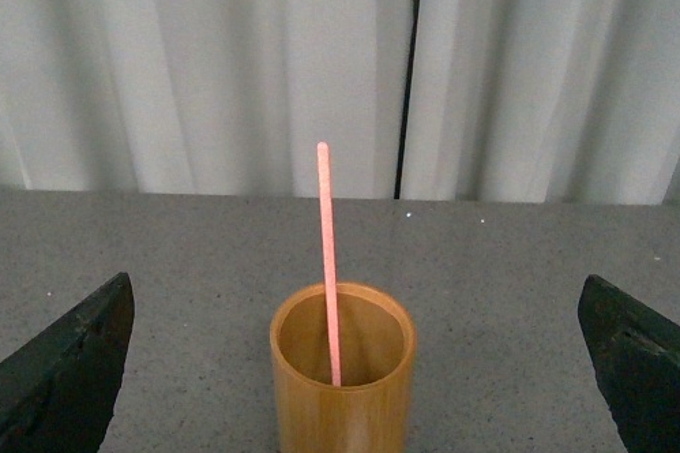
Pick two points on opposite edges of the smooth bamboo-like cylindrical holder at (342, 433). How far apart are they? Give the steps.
True span: about 7.2 cm
Opposite edges: (275, 385), (410, 385)
Apparent span = 410 - 275 = 135 px
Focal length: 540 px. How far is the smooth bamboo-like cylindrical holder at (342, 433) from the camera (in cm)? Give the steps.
Distance from the camera = focal length * true span / apparent span = 540 * 7.2 / 135 = 28.8 cm
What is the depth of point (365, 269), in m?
0.542
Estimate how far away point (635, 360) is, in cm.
8.4
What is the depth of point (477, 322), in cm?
47.8
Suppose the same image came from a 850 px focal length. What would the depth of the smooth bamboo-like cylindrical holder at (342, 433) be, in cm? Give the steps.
Distance from the camera = focal length * true span / apparent span = 850 * 7.2 / 135 = 45.3 cm
